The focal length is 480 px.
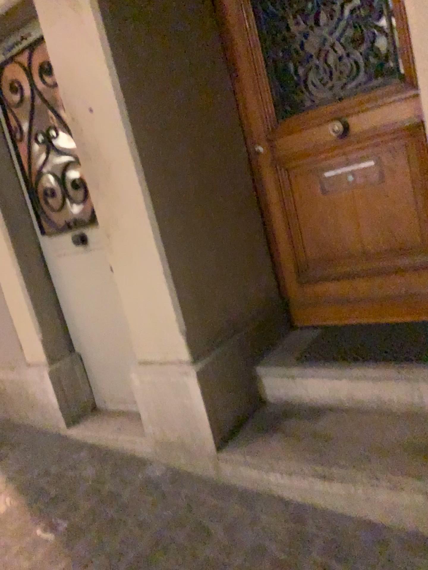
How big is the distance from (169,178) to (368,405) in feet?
3.79

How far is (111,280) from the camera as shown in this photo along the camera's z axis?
208 cm

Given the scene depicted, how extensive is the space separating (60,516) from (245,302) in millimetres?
1135

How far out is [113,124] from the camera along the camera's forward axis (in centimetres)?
168

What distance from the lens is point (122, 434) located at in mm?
2240

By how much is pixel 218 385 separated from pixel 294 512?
20.3 inches

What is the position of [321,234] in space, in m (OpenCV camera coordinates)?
(0.50, -0.21, 2.23)

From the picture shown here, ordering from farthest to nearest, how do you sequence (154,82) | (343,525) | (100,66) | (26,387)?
(26,387) → (154,82) → (100,66) → (343,525)

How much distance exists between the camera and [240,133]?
2271mm

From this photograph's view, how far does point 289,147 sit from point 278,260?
0.55 metres

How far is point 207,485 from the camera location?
1.86 meters

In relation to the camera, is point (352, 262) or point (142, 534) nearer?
point (142, 534)

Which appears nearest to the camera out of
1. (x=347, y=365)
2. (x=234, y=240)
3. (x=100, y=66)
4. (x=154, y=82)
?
(x=100, y=66)

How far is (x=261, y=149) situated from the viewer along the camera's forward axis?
227 cm

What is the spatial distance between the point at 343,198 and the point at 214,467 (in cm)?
126

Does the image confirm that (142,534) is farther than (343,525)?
Yes

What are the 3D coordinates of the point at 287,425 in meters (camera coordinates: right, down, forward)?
(0.30, 0.59, 1.93)

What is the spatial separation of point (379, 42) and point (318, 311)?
1.19 m

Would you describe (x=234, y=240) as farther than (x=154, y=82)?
Yes

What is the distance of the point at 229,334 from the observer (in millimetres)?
2016

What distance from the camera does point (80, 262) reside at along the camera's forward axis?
7.31 feet

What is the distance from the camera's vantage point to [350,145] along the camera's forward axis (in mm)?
2047

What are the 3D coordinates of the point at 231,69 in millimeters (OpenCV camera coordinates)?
(88, -978, 2225)
